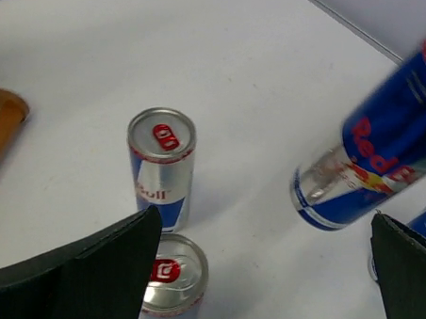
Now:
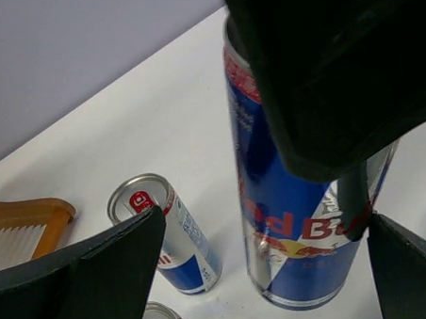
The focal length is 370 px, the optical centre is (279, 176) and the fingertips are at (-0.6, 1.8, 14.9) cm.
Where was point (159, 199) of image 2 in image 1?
[183, 140]
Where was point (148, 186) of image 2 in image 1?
[174, 123]
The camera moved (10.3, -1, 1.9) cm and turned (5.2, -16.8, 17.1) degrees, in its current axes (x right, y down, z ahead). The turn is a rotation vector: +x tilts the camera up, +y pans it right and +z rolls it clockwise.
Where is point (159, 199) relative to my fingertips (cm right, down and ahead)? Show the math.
Same point in image 1: (183, 140)
Lens distortion: small
Without the rotation = (183, 140) rotated by (-5.2, 16.8, -17.1) degrees = (291, 187)
Shift in x = 291 - 159 = 132 px
Pixels from centre = 291 - 279 = 12 px
Depth = (focal length × move right - pixels from centre × move ahead) / shift = (370 × 10.3 - 12 × 1.9) / 132 = (3811 - 22.8) / 132 = 3788.2 / 132 = 28.7 cm
Right of the camera = (x - centre x) × depth / focal length = (159 - 279) × 28.7 / 370 = -9.3 cm
Down from the camera = (y - centre y) × depth / focal length = (199 - 176) × 28.7 / 370 = 1.8 cm
From the fingertips = (right, down, depth) - fingertips = (-9.3, 1.8, 28.7) - (-0.6, 1.8, 14.9) = (-8.7, 0.0, 13.8) cm
Between the fingers? no
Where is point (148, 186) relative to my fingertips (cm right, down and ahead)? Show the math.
Same point in image 1: (174, 123)
Lens distortion: small
Without the rotation = (174, 123) rotated by (-5.2, 16.8, -17.1) degrees = (279, 174)
Shift in x = 279 - 148 = 131 px
Pixels from centre = 279 - 279 = 0 px
Depth = (focal length × move right - pixels from centre × move ahead) / shift = (370 × 10.3 - 0 × 1.9) / 131 = (3811 - 0) / 131 = 3811 / 131 = 29.1 cm
Right of the camera = (x - centre x) × depth / focal length = (148 - 279) × 29.1 / 370 = -10.3 cm
Down from the camera = (y - centre y) × depth / focal length = (186 - 176) × 29.1 / 370 = 0.8 cm
From the fingertips = (right, down, depth) - fingertips = (-10.3, 0.8, 29.1) - (-0.6, 1.8, 14.9) = (-9.7, -1.0, 14.2) cm
Between the fingers? no
